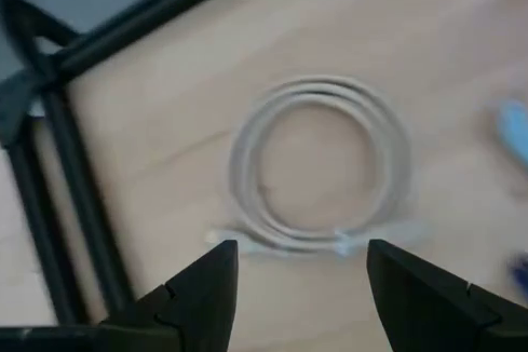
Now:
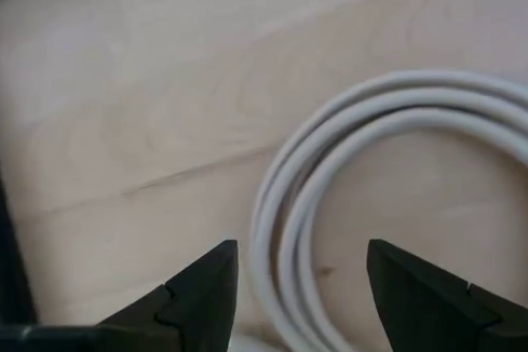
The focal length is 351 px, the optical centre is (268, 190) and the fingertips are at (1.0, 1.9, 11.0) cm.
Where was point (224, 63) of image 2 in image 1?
[207, 81]
